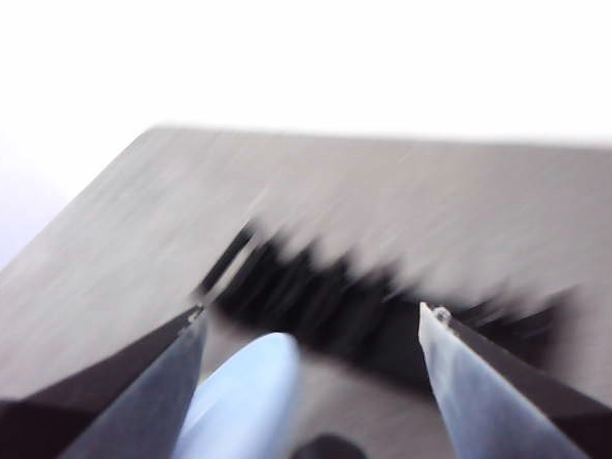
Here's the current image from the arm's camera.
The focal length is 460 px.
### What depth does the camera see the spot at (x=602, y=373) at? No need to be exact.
Somewhere near 43 cm.

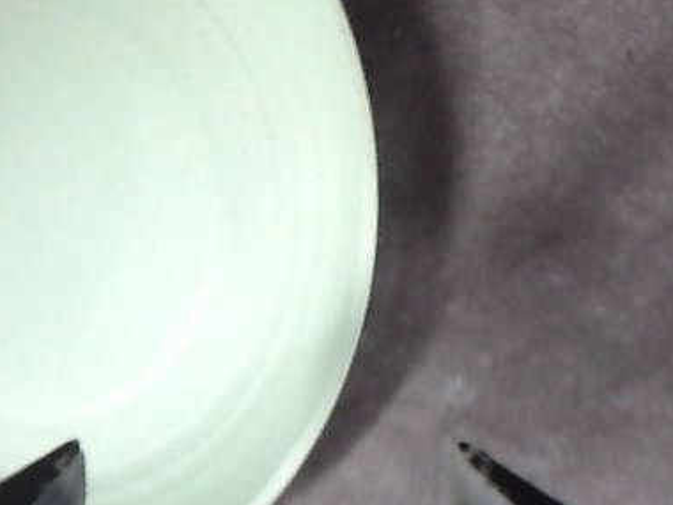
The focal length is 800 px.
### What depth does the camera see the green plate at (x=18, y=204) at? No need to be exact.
Somewhere near 21 cm.

